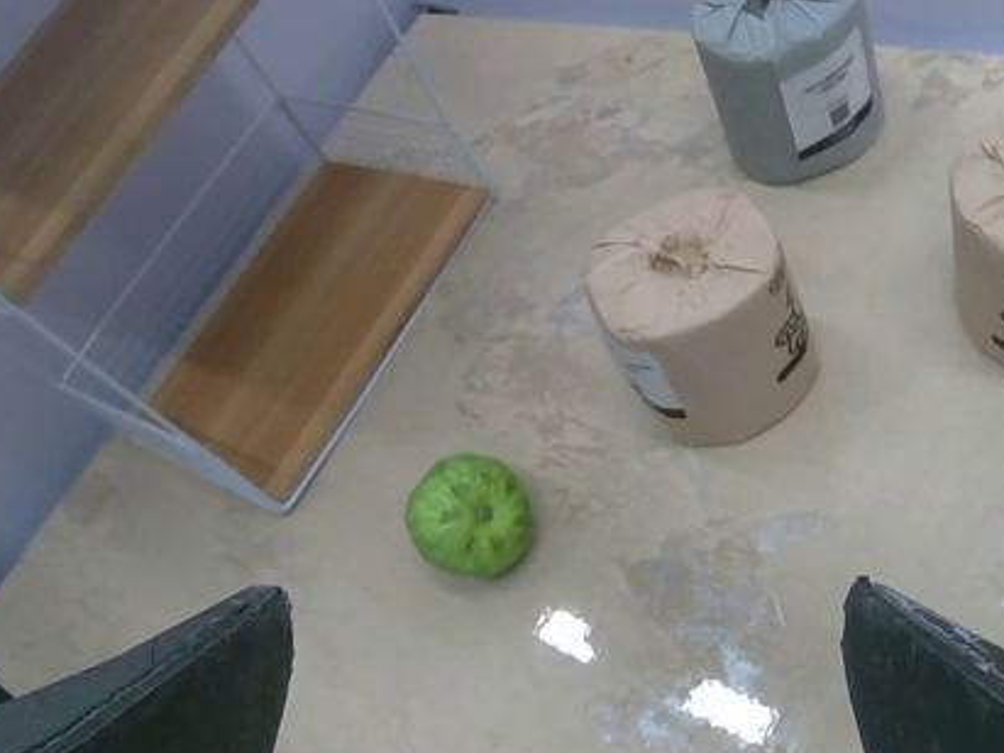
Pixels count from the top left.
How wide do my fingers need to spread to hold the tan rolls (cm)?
Approximately 10.2 centimetres
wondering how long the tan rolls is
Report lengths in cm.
Approximately 14.4 centimetres
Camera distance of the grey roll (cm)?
Approximately 56.5 centimetres
